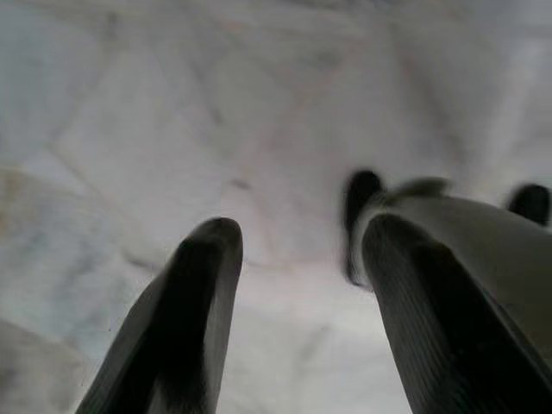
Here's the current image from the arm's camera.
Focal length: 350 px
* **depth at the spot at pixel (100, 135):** 30.3 inches.
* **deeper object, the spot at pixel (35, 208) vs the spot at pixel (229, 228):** The spot at pixel (35, 208).
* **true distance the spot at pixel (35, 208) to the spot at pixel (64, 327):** 10.7 inches.
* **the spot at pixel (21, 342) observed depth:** 31.5 inches.
